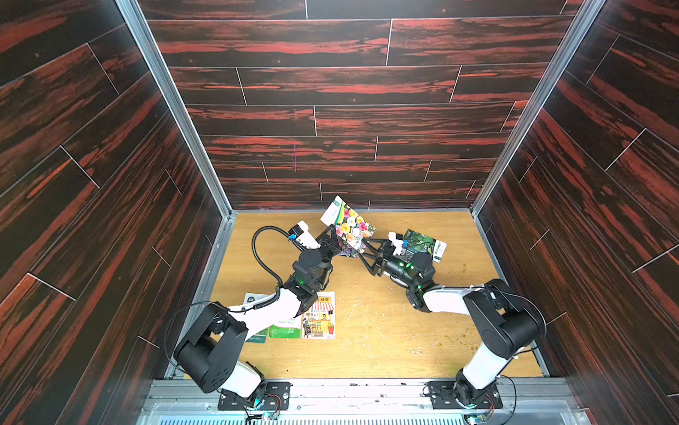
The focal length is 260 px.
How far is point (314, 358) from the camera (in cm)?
82.5
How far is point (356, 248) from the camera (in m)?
0.816
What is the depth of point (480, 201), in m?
1.194
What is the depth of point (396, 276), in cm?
76.9
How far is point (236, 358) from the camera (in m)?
0.460
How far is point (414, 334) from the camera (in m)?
0.869
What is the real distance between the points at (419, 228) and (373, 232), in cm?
38.0
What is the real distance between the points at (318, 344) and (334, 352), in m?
0.059
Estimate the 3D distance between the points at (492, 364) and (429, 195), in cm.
78.5
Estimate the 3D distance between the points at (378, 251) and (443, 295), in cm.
20.8
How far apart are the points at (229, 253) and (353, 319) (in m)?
0.585
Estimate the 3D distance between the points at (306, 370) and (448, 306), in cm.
47.9
